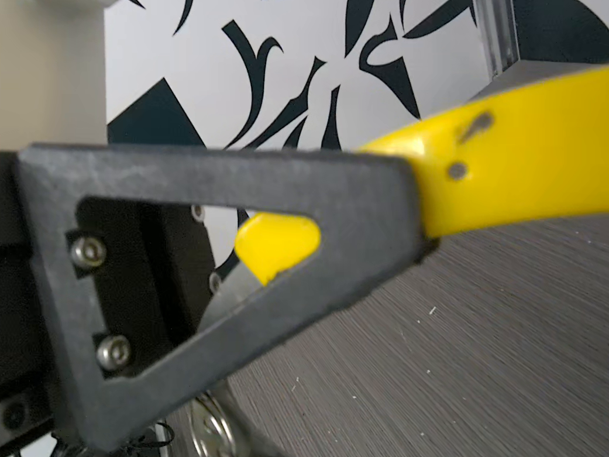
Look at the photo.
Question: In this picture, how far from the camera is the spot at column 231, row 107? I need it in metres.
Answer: About 0.594 metres

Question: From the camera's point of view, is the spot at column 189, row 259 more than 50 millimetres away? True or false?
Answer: True

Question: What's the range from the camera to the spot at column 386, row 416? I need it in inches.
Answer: About 15.5 inches

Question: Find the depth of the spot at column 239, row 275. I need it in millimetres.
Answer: About 84 millimetres

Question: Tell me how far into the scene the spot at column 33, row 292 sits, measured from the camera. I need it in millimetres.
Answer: About 78 millimetres

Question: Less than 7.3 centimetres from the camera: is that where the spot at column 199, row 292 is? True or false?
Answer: False

